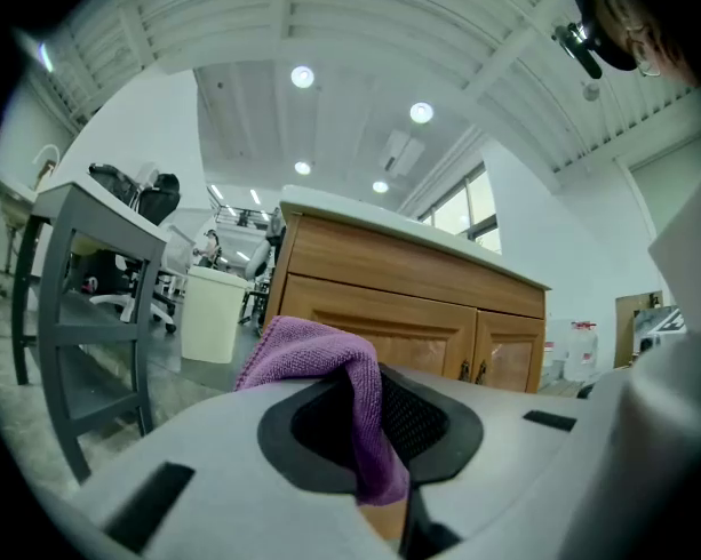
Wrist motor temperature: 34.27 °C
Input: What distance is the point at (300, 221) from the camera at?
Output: 194 millimeters
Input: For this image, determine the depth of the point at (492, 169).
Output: 2672 millimeters
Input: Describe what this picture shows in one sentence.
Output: A wide-angle view from a gripper holding a purple cloth, with a wooden cabinet with a pale top in front of it in a bright white room.
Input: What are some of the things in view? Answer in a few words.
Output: Cloth, wooden cabinet, bin, chairs, ceiling lights
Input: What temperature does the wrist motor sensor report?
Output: The wrist motor sensor reports 34.27 °C.
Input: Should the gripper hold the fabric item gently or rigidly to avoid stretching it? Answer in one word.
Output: Gently
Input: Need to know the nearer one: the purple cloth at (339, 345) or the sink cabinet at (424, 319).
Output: the purple cloth
